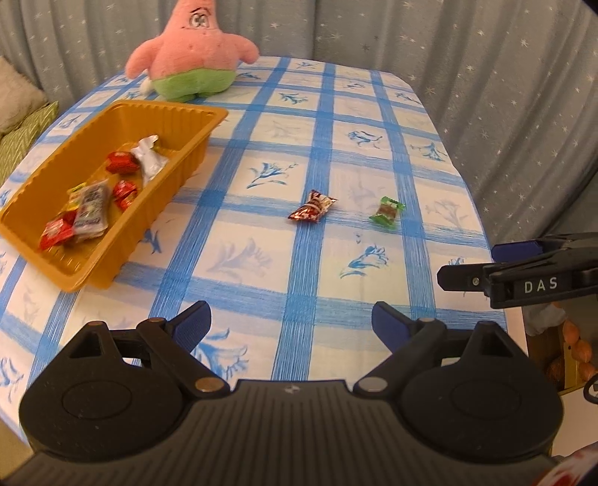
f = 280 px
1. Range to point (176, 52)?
Approx. 351 millimeters
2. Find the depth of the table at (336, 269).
Approx. 259 millimeters
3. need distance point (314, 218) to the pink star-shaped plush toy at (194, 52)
Approx. 341 millimeters
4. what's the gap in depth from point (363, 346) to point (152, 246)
Approx. 47 millimeters
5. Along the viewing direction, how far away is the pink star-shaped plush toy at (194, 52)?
Approx. 358 millimeters
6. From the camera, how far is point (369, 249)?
Approx. 274 millimeters
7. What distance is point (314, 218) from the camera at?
Approx. 279 millimeters
